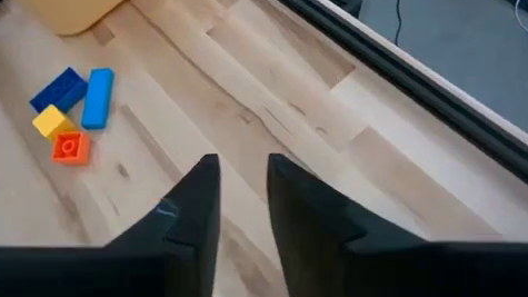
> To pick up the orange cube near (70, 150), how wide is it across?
approx. 0.039 metres
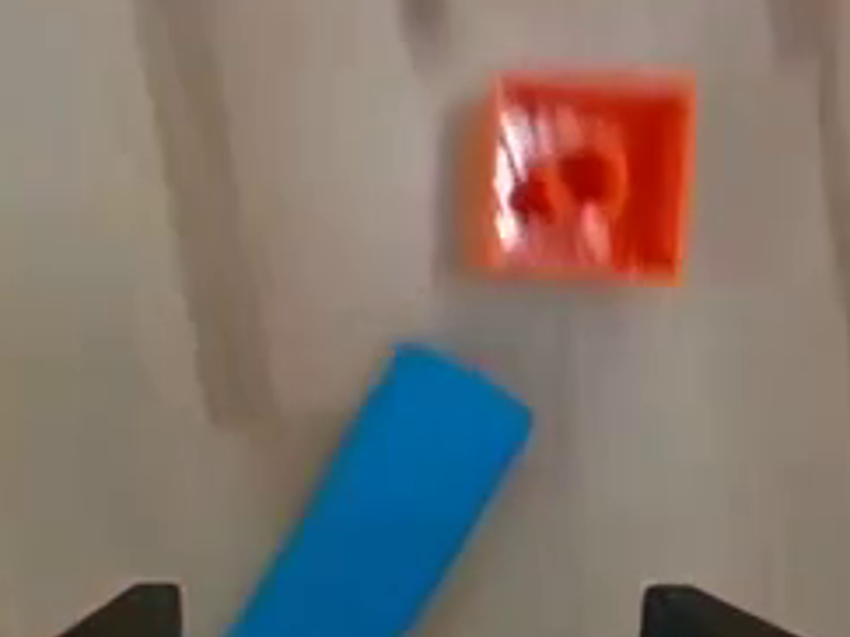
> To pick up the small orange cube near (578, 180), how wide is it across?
approx. 0.035 metres
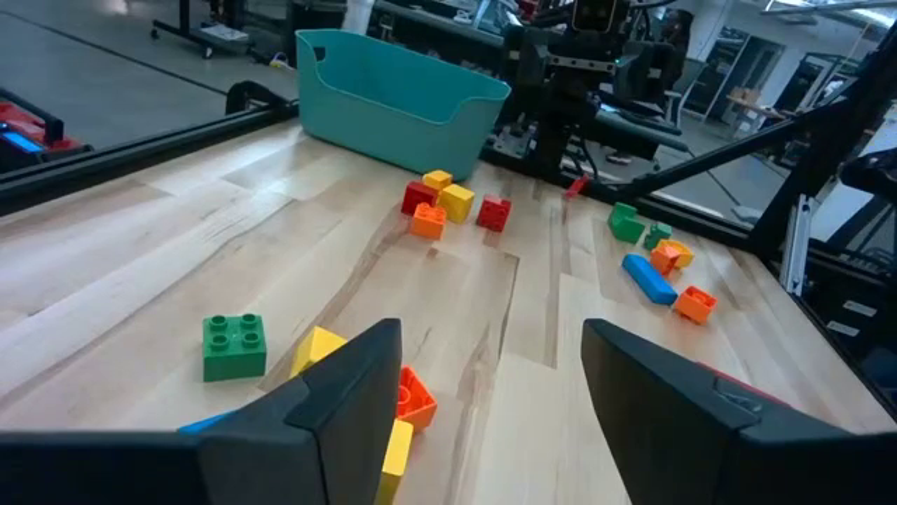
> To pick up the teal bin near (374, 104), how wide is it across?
approx. 0.245 metres
